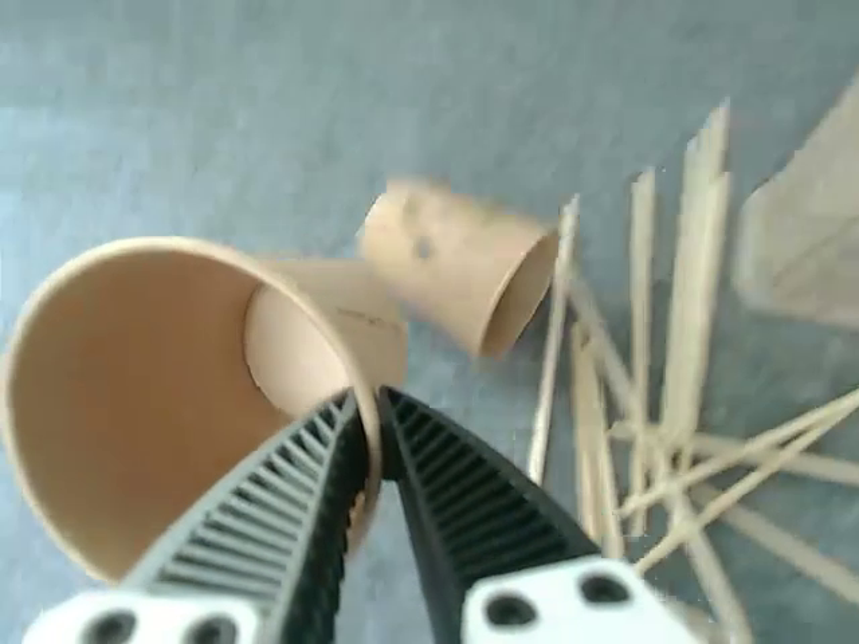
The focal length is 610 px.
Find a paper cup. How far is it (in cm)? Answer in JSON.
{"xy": [470, 262], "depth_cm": 26.5}
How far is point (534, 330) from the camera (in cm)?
31.9
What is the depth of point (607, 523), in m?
0.293
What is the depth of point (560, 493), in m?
0.301
